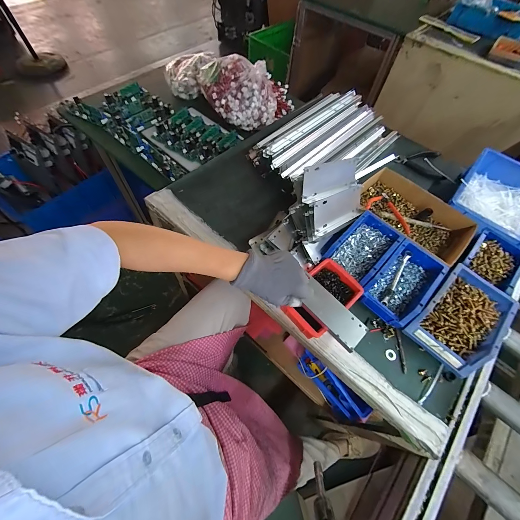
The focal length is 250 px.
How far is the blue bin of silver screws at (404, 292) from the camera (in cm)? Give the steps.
Opposite edges: (429, 254), (378, 316)
Actual size ≈ 16.7 cm
Size in the image = √((429 - 378)² + (316 - 254)²) = 80 px
Distance from the camera = focal length · actual size / size in the image = 250 · 16.7 / 80 = 52.2 cm
